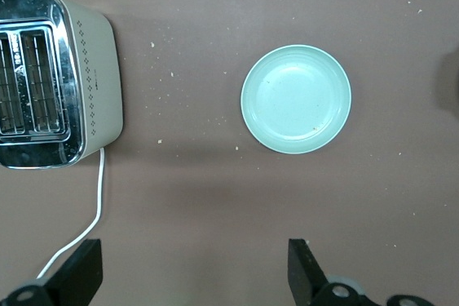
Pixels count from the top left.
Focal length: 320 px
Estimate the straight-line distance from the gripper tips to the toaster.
I'd put it at 15.5 in.
